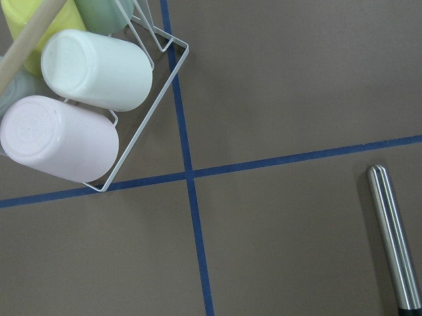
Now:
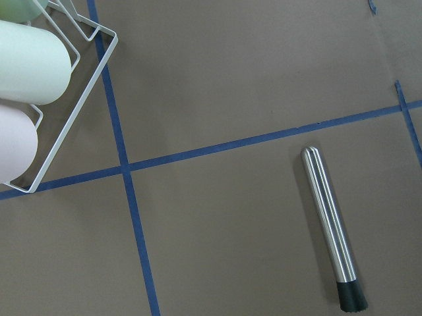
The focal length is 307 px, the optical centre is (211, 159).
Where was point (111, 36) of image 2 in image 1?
[183, 47]
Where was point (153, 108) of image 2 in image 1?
[218, 118]
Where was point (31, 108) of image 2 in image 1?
[109, 114]
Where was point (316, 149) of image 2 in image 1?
[383, 168]
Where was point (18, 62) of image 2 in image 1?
[111, 73]
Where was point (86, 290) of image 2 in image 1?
[146, 289]
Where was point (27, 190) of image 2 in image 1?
[100, 189]
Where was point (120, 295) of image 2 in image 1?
[178, 297]
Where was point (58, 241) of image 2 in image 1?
[124, 239]
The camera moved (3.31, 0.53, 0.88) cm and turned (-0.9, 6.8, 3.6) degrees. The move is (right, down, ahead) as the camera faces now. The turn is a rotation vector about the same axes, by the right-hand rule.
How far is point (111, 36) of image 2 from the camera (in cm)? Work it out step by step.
Same point in image 1: (183, 47)
Lens distortion: small
Corrected for the turn = (183, 47) rotated by (0.9, -6.8, -3.6) degrees = (138, 42)
Disparity in x = 138 − 111 = 27 px
Pixels from centre = 138 − 211 = -73 px
Depth = (focal length × move right − pixels from centre × move ahead) ÷ disparity = (307 × 3.31 − (-73) × 0.88) ÷ 27 = (1016.17 − (-64.24)) ÷ 27 = 1080.41 ÷ 27 = 40.0 cm
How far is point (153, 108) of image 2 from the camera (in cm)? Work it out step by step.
Same point in image 1: (218, 118)
Lens distortion: small
Corrected for the turn = (218, 118) rotated by (0.9, -6.8, -3.6) degrees = (179, 114)
Disparity in x = 179 − 153 = 26 px
Pixels from centre = 179 − 211 = -32 px
Depth = (focal length × move right − pixels from centre × move ahead) ÷ disparity = (307 × 3.31 − (-32) × 0.88) ÷ 26 = (1016.17 − (-28.16)) ÷ 26 = 1044.33 ÷ 26 = 40.2 cm
